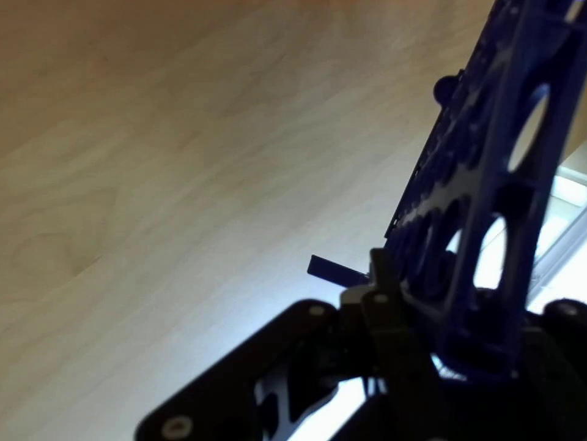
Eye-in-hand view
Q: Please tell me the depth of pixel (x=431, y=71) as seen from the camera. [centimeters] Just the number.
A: 39.3
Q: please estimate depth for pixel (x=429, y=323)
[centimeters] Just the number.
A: 10.2
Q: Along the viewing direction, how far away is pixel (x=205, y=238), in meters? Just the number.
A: 0.324
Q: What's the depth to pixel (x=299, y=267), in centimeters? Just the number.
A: 40.6
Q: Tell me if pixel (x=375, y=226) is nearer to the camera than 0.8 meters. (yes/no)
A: Yes
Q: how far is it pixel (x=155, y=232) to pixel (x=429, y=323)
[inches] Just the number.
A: 8.9
